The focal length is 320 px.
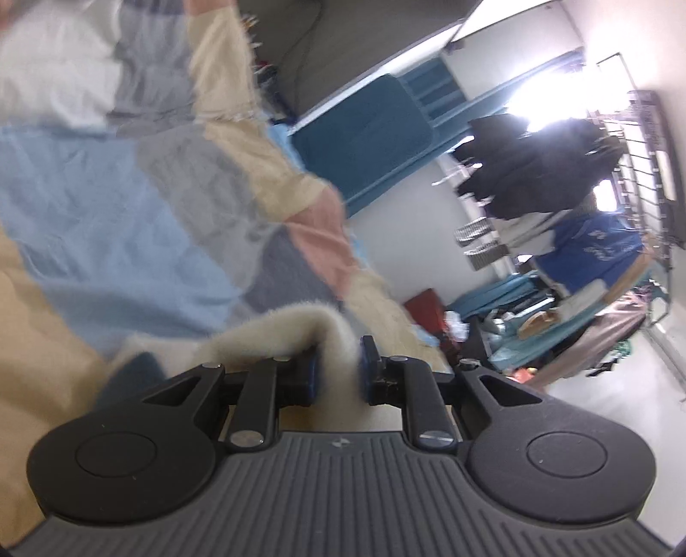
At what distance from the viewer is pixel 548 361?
5.220ft

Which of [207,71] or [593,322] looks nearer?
[207,71]

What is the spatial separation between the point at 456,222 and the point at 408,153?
1101mm

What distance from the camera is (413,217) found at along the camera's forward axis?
7.091 ft

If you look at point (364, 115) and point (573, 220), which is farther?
point (573, 220)

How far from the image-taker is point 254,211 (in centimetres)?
41.1

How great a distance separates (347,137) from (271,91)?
0.34 metres

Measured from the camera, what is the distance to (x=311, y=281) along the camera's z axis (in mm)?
463

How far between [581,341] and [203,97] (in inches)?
78.56

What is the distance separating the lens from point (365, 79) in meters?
1.10

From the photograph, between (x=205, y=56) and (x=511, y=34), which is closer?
(x=205, y=56)

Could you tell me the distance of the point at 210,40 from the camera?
14.76 inches

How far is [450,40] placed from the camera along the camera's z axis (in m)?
1.20

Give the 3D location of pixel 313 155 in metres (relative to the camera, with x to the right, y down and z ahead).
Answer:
(-0.114, -0.438, 1.206)

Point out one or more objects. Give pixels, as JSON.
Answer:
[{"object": "cream fleece garment", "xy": [296, 328]}]

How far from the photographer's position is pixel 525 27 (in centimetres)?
134.5

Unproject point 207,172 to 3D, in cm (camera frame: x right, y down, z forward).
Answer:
(-16.5, -11.7, 35.9)

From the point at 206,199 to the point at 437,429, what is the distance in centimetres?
34.6
